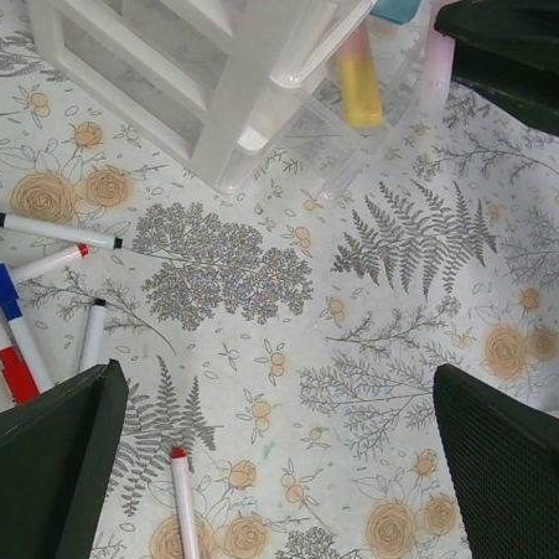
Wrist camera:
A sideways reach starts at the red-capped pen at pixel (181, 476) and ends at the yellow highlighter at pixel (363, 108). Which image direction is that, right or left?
right

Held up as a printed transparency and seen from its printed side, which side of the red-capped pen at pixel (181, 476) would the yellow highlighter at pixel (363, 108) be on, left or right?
right

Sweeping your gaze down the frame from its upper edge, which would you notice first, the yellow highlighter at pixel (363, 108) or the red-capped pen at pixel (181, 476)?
the yellow highlighter

